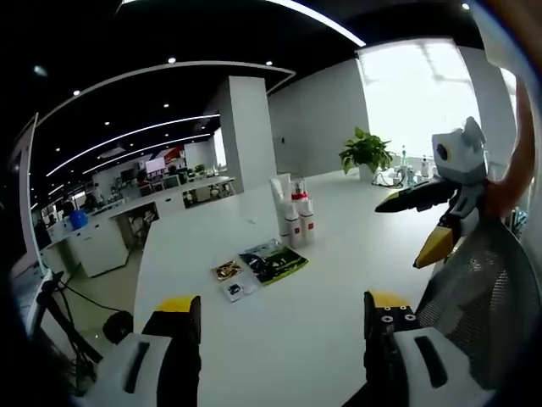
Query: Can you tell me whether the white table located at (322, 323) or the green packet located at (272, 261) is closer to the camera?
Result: The white table.
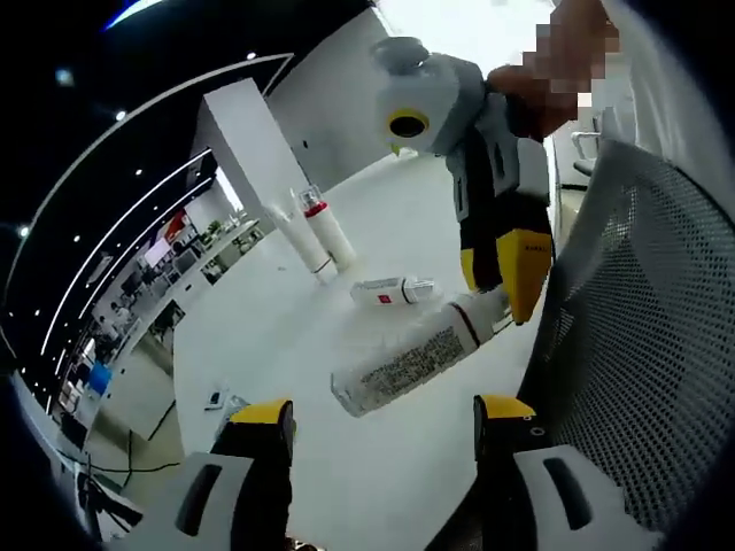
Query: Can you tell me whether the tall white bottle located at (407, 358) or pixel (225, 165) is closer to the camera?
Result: The tall white bottle located at (407, 358).
